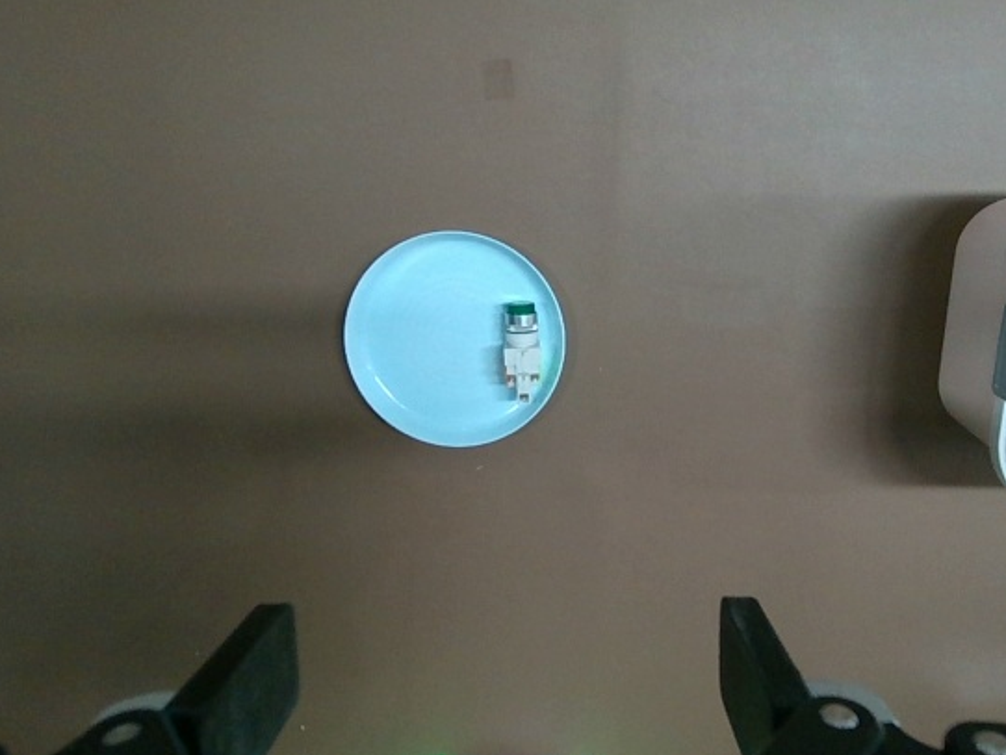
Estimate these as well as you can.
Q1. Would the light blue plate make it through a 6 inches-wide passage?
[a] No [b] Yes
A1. a

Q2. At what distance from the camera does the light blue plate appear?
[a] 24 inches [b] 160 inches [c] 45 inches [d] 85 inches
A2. a

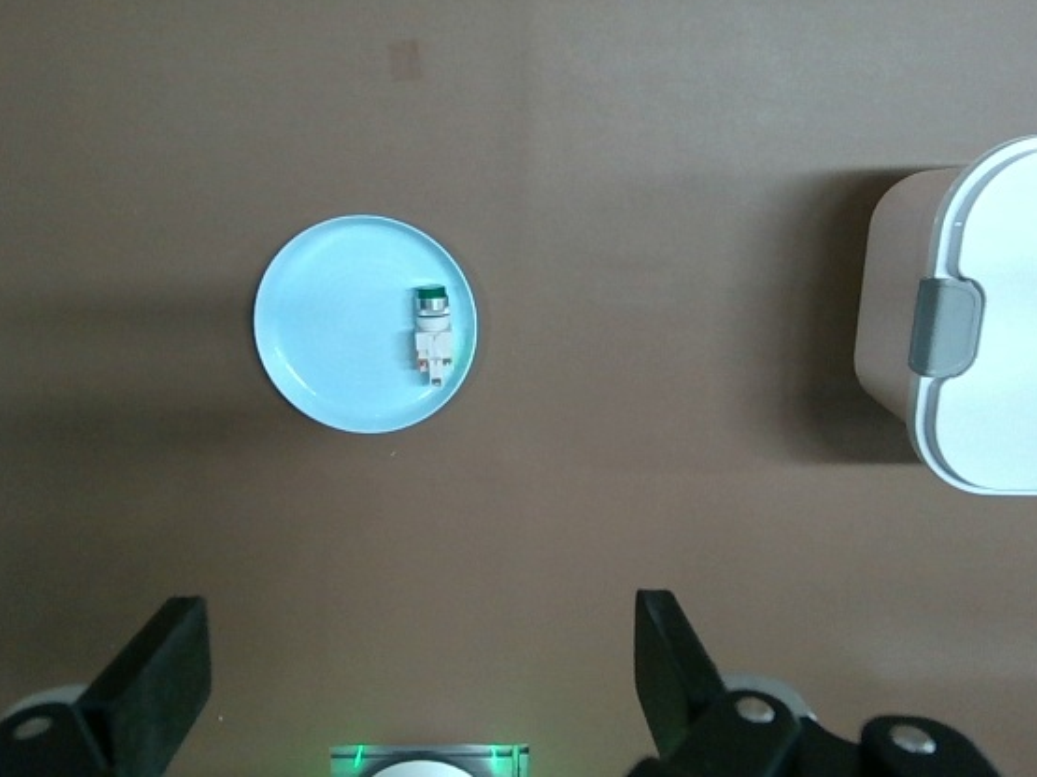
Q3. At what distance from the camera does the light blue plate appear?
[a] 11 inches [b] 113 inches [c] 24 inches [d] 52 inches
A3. c

